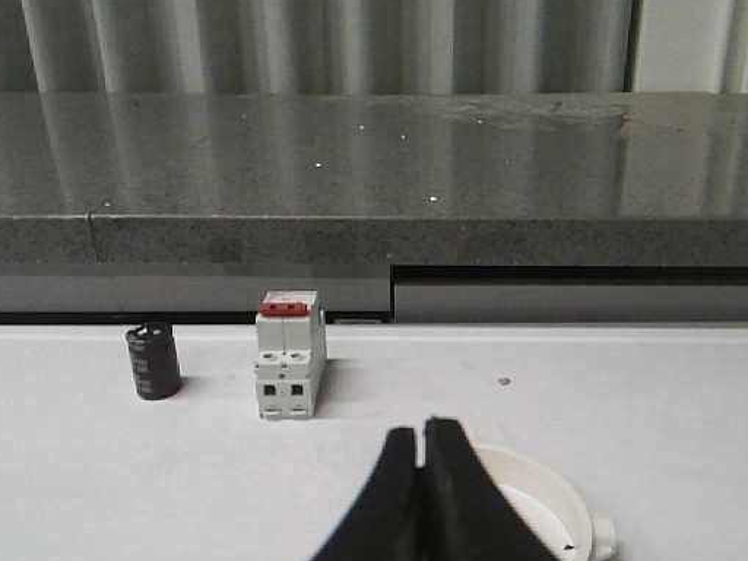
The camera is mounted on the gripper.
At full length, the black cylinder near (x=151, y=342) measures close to 5.2 centimeters.
